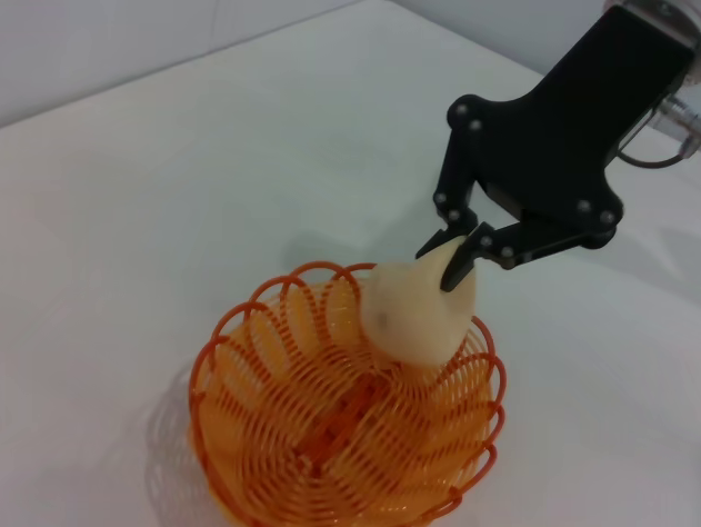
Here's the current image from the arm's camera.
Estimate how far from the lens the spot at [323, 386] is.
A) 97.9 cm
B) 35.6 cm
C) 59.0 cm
B
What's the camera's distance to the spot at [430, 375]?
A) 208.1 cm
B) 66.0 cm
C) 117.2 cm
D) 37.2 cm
D
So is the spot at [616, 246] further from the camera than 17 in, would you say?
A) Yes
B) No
A
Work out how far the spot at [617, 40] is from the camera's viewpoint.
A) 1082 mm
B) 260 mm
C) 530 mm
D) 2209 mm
B
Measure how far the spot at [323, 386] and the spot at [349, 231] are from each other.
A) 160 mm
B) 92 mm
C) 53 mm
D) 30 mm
A
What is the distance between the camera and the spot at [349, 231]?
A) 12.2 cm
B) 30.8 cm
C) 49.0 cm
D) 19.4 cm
C
